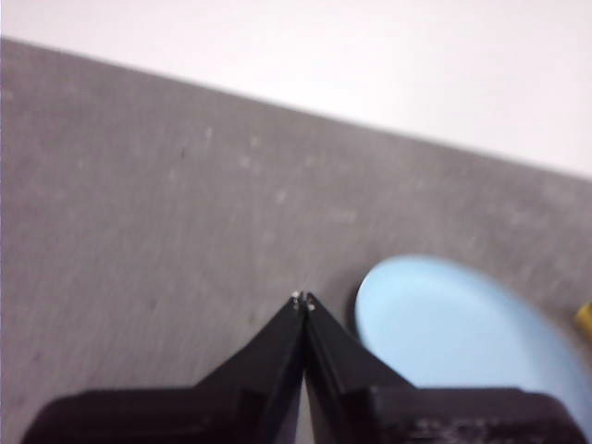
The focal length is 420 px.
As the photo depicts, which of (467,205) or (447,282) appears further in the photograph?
(467,205)

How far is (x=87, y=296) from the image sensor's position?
29.0 cm

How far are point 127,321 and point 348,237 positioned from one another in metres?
0.247

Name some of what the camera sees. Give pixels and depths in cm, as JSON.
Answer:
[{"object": "table", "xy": [166, 214], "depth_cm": 39.5}, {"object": "plate", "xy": [454, 323], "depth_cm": 38.1}]

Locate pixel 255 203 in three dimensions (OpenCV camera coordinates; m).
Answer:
(-0.052, -0.022, 0.459)

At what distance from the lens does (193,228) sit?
0.389 metres

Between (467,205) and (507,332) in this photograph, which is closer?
(507,332)

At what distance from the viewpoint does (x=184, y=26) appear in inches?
26.44

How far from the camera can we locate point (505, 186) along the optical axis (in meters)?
0.753

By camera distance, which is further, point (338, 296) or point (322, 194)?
point (322, 194)

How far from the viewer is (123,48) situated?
0.677 metres

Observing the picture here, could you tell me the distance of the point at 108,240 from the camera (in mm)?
343

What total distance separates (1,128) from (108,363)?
318 mm

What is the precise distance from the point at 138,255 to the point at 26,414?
0.141m

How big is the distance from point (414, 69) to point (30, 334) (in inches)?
28.29

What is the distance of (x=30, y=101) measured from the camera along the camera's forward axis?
0.498m

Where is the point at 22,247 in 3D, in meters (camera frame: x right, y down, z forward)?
(-0.205, 0.018, 0.309)

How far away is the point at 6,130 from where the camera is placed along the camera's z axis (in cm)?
43.1
